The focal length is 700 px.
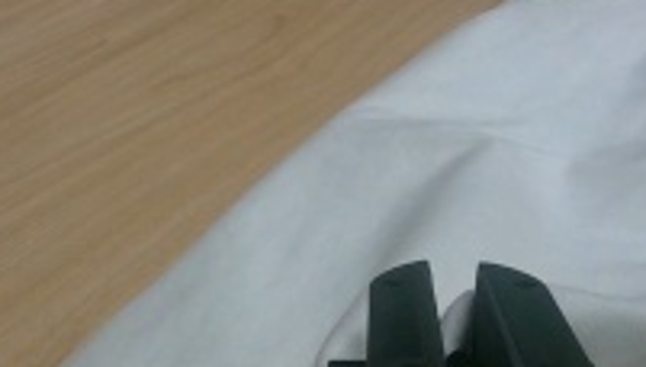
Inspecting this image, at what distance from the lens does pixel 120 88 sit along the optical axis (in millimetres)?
347

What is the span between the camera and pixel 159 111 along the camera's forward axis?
330 millimetres

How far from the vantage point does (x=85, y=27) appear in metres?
0.403

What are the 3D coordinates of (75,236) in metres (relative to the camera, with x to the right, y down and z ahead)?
(-0.089, 0.020, 0.259)

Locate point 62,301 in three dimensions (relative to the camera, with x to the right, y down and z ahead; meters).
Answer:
(-0.085, 0.039, 0.233)

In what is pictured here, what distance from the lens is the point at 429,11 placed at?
409 millimetres

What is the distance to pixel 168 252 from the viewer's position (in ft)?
0.822

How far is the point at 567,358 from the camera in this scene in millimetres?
75

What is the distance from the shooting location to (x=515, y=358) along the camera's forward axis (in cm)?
7.5

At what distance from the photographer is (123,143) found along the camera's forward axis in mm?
308

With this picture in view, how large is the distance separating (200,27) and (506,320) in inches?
13.48

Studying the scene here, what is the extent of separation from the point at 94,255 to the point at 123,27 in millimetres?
189

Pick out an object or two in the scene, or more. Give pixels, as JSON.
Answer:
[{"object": "cloth", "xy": [567, 152]}]

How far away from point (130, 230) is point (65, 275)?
0.029 meters
